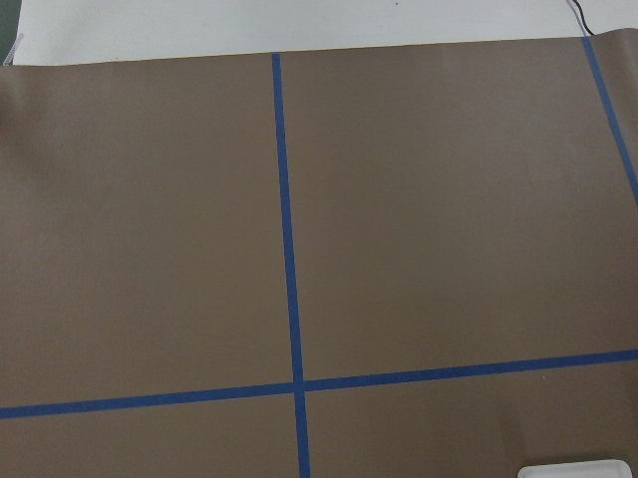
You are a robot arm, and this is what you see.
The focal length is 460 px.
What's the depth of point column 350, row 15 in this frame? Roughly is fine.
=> 21 inches.
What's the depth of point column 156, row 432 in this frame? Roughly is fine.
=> 16 inches.
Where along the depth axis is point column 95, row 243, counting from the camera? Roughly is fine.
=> 18 inches.
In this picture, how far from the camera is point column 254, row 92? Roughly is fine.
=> 20 inches.
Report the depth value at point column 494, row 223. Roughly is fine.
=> 19 inches.
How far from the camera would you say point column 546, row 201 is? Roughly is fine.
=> 19 inches.
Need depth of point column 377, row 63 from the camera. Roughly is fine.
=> 20 inches.
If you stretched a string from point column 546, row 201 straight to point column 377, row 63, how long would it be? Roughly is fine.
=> 9 inches.
